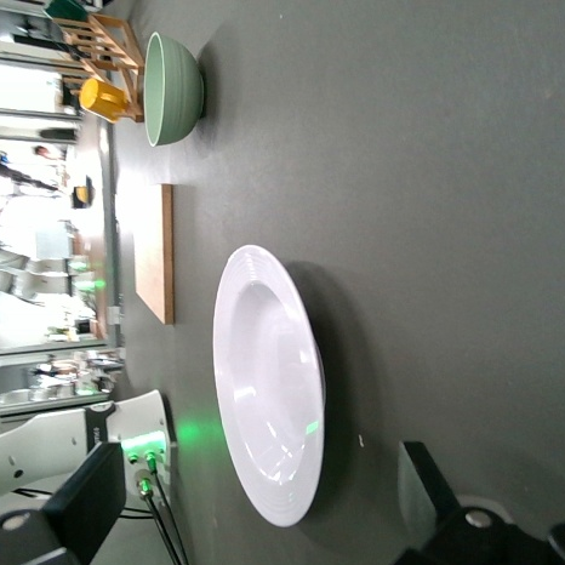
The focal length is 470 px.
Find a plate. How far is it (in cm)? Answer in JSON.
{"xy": [268, 366], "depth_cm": 40.9}
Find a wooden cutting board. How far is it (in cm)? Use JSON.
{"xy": [154, 279], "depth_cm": 86.1}
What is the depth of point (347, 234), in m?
0.307
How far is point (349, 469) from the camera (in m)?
0.316
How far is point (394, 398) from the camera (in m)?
0.271
